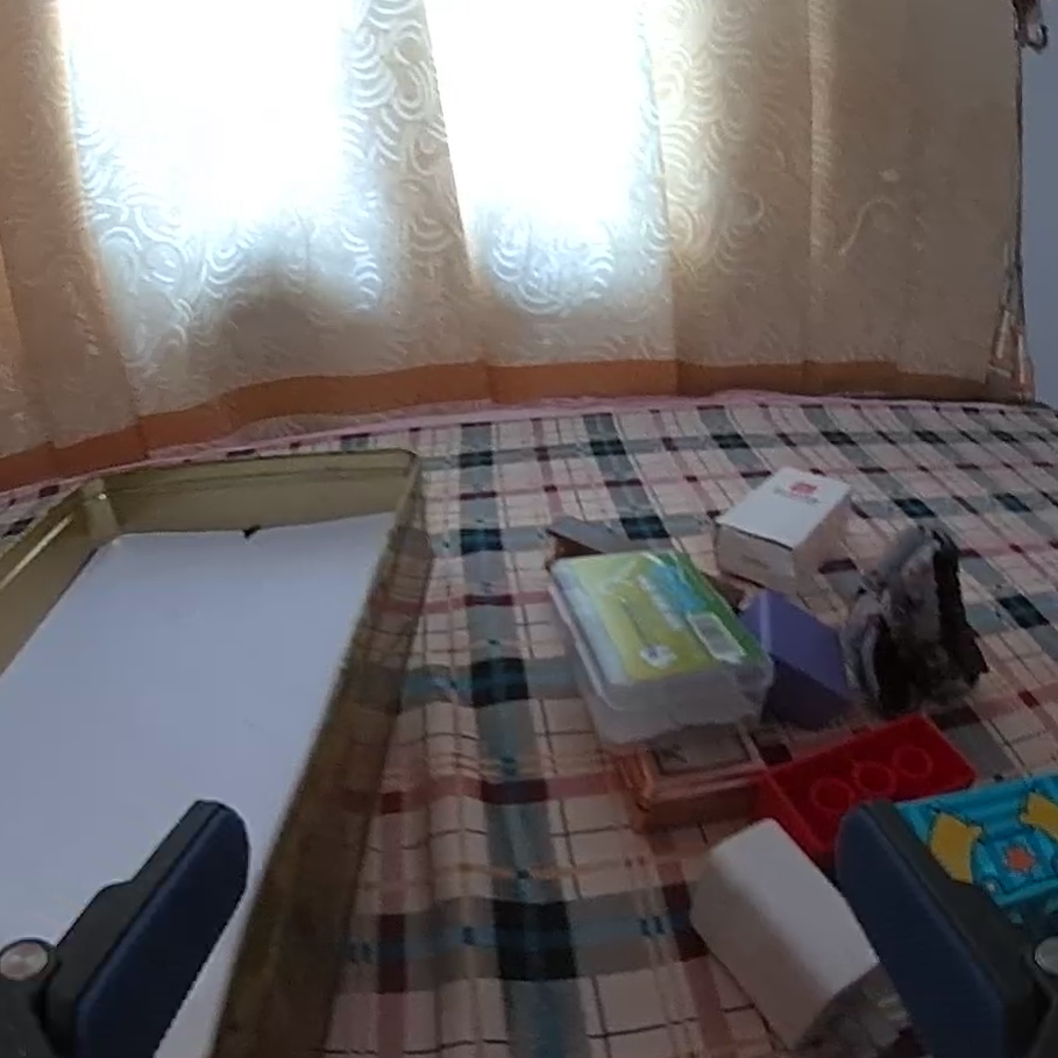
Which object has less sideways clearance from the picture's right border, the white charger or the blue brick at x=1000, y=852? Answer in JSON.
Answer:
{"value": "the blue brick"}
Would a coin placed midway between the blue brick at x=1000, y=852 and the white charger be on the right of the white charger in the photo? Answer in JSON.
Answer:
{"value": "yes"}
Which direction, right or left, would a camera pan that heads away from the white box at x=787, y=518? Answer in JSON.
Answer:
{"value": "left"}
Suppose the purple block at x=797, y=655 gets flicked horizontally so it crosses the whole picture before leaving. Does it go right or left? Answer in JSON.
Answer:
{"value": "left"}
